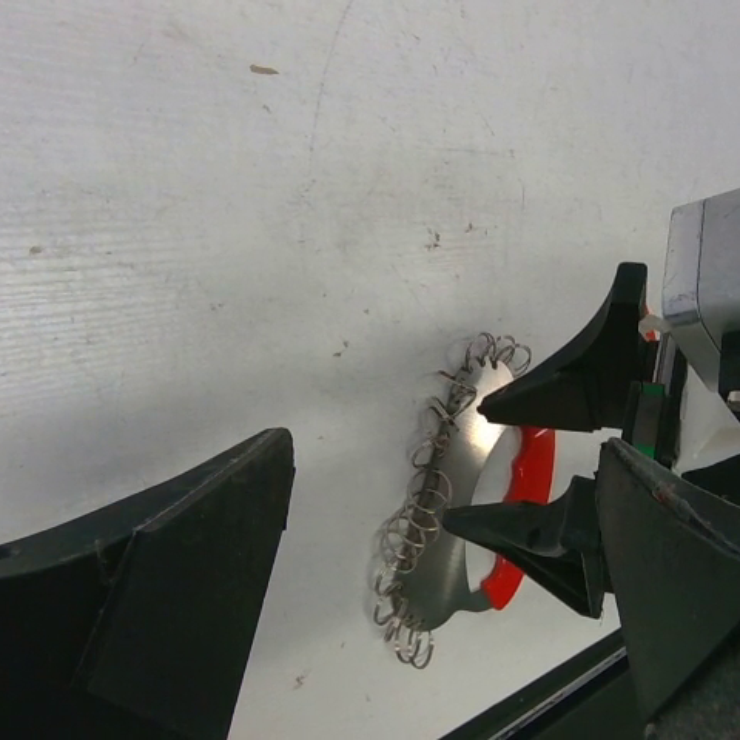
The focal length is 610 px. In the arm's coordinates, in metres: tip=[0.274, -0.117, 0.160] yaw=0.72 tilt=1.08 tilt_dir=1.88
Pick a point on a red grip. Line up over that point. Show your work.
Red grip: at (535, 458)
Going straight down, the gripper lands at: (257, 427)
Error right in the picture ≈ 0.162 m
Error up in the picture ≈ -0.018 m
Picture right, in the arm's axes = (cos(yaw), sin(yaw)) = (cos(0.72), sin(0.72)) = (0.752, 0.659)
Picture up, in the arm's axes = (-sin(yaw), cos(yaw)) = (-0.659, 0.752)
Move = error right × picture right + error up × picture up = 0.162 × (0.752, 0.659) + (-0.018) × (-0.659, 0.752) = (0.134, 0.093) m
Goal = tip + move = (0.274, -0.117) + (0.134, 0.093) = (0.408, -0.024) m
Length of the move = √(0.134² + 0.093²) = 0.163 m
Lined up before moving (within 0.02 m)? 0.163 ≥ 0.02, so no
